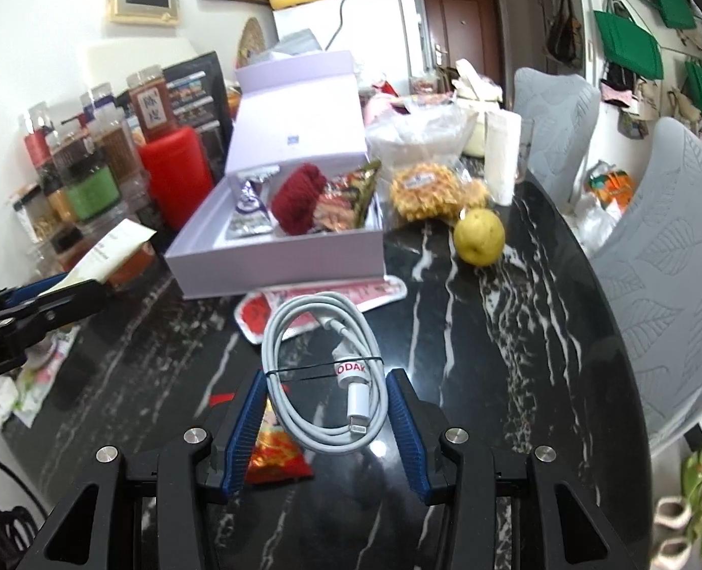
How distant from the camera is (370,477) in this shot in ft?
0.547

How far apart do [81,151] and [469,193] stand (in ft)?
1.722

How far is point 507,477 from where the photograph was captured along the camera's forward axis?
6.4cm

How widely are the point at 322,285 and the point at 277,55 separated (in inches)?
24.26

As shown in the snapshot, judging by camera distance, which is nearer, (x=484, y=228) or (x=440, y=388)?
(x=440, y=388)

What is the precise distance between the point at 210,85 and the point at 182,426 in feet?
1.723

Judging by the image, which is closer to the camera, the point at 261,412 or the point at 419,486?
the point at 419,486

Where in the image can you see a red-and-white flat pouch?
(373,297)

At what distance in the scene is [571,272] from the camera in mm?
282

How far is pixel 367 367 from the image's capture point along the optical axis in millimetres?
123

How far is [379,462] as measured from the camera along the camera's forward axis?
17.4 centimetres

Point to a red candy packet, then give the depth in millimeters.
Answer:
[277, 446], 162 millimeters

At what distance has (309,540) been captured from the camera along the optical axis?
5.37 inches

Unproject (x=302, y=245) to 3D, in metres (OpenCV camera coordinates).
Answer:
(-0.043, -0.035, 0.272)

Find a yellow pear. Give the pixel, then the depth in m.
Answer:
[479, 239], 0.271 m

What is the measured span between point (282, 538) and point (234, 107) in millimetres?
783

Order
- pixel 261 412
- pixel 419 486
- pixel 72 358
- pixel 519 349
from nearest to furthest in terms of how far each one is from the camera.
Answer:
pixel 419 486, pixel 261 412, pixel 519 349, pixel 72 358

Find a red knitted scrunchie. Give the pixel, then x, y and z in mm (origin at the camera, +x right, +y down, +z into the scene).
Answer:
(300, 196), at (-56, -101, 339)

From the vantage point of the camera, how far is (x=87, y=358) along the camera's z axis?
0.255 metres

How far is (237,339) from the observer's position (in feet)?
0.865

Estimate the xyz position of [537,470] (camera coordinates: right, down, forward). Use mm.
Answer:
(49, 47, 59)

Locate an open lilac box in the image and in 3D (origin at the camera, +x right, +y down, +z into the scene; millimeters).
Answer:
(282, 262), at (-63, -21, 283)

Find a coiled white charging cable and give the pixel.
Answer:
[320,367]
